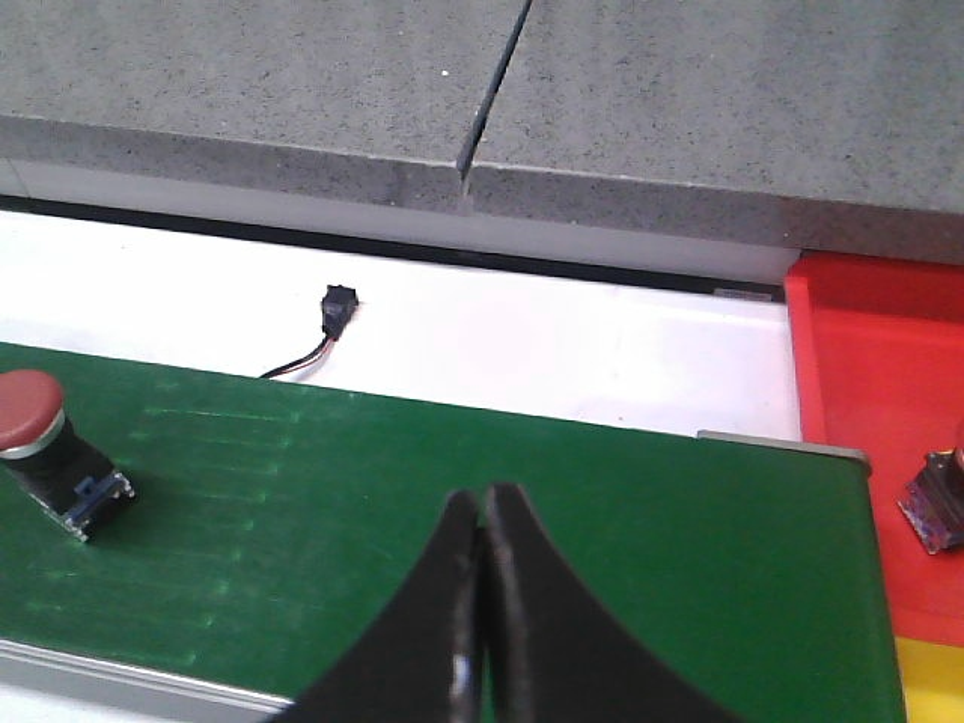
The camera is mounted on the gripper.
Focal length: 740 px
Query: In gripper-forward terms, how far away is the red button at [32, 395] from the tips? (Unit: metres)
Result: 0.158
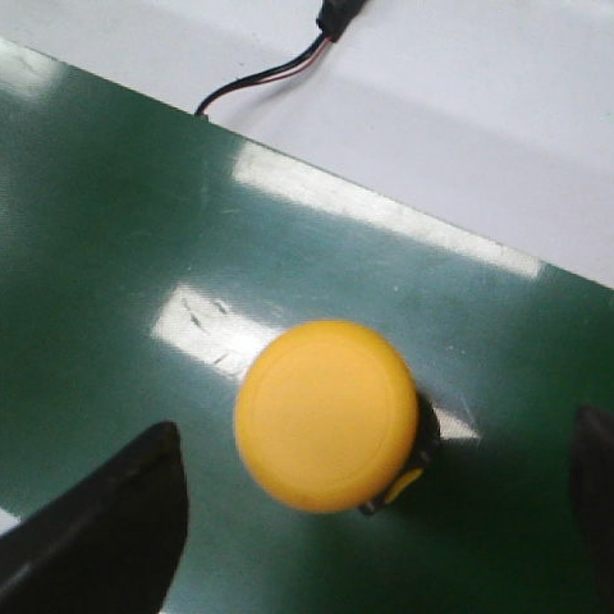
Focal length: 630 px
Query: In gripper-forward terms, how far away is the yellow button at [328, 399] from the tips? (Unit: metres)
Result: 0.013
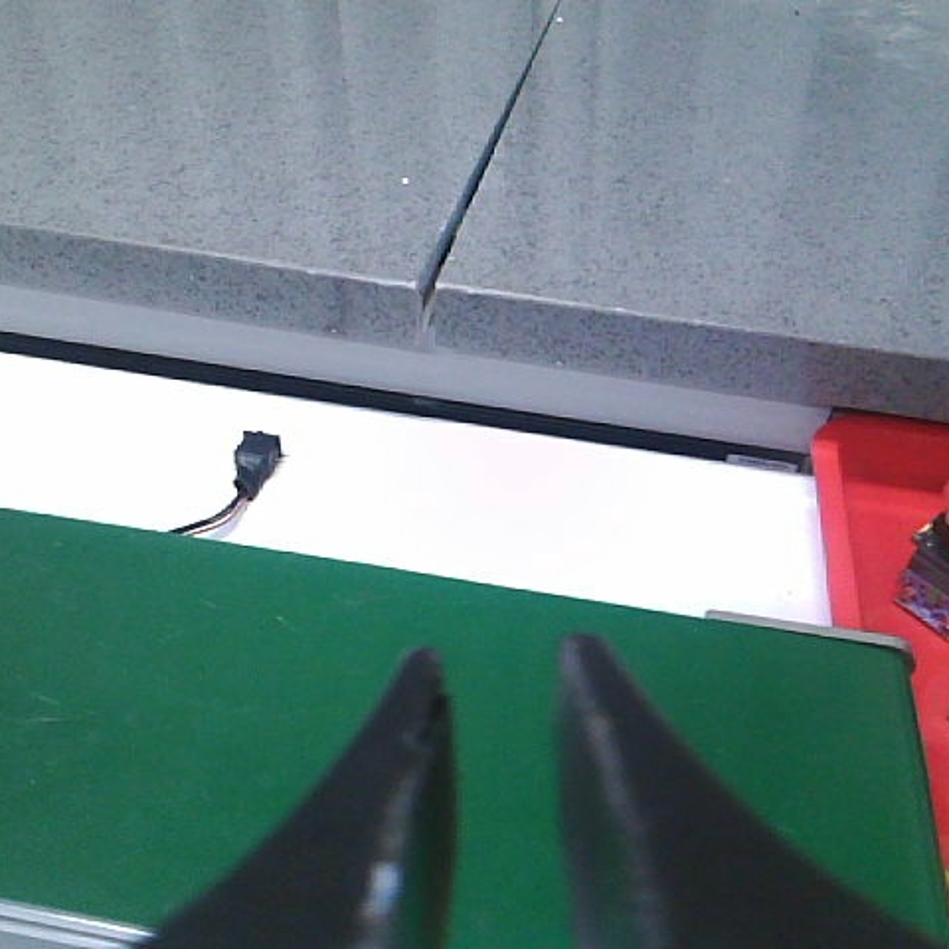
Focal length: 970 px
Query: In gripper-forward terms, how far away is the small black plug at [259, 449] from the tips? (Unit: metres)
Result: 0.387
